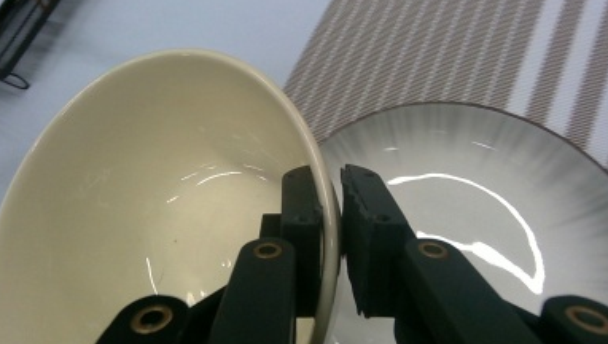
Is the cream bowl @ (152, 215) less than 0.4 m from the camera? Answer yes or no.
yes
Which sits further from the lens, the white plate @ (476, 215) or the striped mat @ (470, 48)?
the striped mat
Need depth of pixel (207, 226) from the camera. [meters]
0.146 m
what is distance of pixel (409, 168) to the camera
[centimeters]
20.9 cm
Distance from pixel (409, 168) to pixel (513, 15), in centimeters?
13.7 cm
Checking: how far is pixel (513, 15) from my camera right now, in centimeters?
24.1 cm
